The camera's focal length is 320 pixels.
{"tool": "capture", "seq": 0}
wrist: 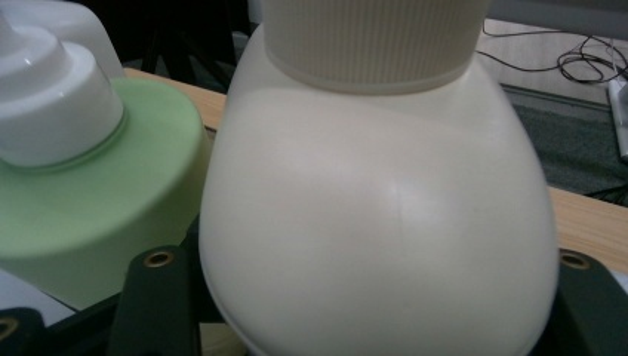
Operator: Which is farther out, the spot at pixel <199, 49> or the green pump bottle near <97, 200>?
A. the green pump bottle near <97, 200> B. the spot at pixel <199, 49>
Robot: B
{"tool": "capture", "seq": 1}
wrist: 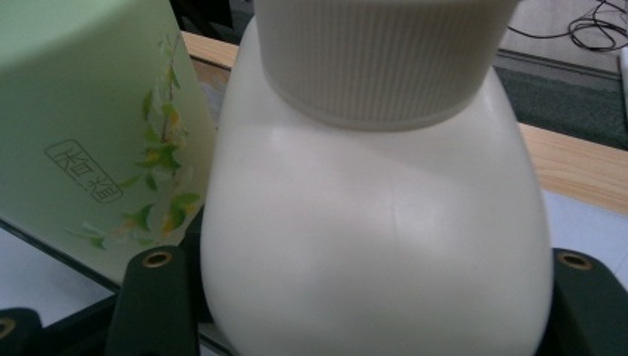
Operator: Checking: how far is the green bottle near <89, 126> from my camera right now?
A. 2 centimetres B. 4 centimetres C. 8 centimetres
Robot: C
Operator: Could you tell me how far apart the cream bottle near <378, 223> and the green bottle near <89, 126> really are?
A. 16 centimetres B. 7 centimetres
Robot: B
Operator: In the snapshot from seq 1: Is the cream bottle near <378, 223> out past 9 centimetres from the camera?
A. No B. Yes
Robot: A
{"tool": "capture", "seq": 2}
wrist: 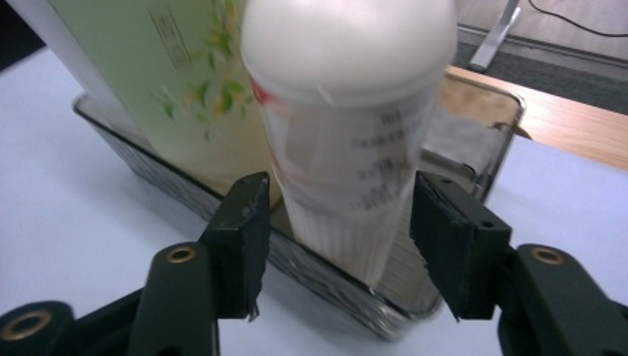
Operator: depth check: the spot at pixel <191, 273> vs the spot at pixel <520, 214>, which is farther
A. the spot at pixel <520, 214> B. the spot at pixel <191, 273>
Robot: A
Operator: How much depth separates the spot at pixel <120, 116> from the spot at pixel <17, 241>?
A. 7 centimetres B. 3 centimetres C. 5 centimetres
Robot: C
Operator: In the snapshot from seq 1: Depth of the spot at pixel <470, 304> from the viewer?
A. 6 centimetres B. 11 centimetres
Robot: A
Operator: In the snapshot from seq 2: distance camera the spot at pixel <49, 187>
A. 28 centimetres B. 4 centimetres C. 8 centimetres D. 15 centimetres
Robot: A
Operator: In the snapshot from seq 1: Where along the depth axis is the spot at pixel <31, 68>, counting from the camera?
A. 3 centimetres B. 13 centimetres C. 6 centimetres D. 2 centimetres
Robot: C
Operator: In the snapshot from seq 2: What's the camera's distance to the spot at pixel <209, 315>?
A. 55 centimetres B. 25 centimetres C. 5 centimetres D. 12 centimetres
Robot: C
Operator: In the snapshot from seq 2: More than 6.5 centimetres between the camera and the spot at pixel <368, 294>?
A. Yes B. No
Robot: A
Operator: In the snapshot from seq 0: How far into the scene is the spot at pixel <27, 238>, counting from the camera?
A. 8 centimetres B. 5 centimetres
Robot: A
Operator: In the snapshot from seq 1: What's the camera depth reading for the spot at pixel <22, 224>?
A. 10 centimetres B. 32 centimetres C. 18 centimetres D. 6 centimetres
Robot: A
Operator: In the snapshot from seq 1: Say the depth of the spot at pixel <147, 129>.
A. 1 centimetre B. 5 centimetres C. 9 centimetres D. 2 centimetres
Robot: C
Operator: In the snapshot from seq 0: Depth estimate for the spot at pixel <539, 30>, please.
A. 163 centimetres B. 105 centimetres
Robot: A
